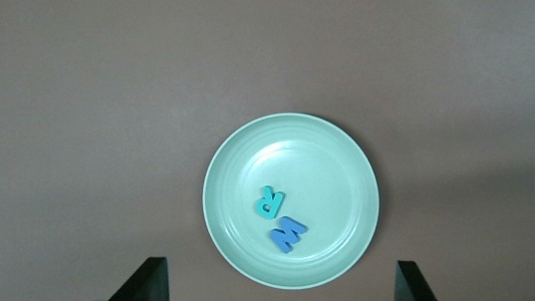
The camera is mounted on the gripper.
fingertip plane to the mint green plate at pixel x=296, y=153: 0.288 m
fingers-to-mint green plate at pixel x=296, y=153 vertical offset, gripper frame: up by 0.014 m
